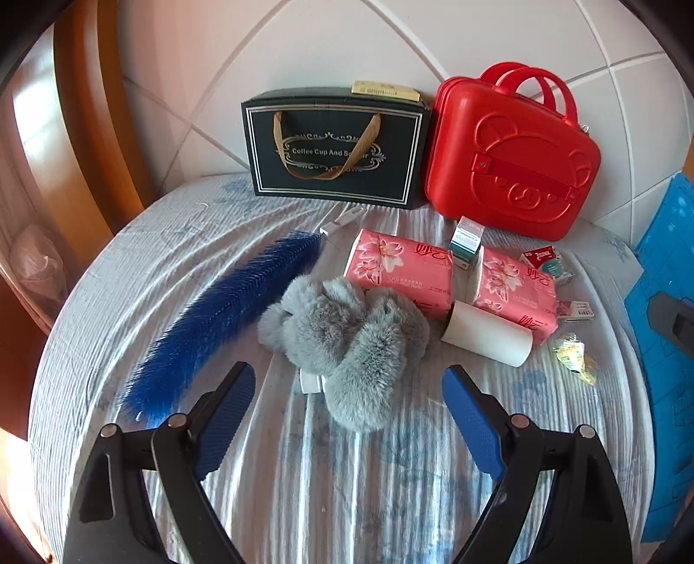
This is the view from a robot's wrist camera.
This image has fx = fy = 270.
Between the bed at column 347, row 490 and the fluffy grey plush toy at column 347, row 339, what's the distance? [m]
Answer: about 0.135 m
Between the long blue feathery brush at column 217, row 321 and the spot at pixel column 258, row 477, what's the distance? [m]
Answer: about 0.162 m
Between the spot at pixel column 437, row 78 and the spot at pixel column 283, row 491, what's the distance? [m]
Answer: about 0.610 m
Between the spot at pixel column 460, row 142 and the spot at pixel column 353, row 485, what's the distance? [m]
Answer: about 0.404 m
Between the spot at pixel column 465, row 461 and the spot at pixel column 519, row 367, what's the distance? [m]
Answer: about 0.129 m
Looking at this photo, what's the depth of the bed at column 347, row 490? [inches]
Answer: about 7.2 in
